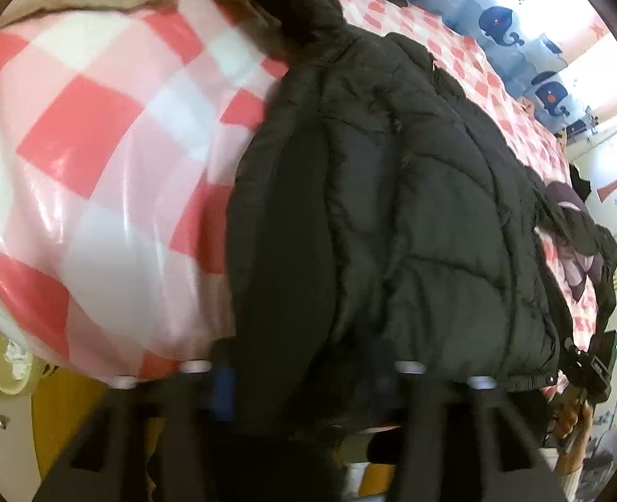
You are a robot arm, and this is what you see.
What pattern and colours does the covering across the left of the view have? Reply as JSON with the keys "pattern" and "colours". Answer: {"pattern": "checked", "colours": ["red", "white", "pink"]}
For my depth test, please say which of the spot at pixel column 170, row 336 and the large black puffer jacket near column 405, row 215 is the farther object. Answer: the large black puffer jacket near column 405, row 215
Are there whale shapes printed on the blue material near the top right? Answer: Yes, dark blue whale shapes are printed on it.
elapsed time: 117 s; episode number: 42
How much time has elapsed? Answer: 117 s
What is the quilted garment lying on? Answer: A checked cloth covering
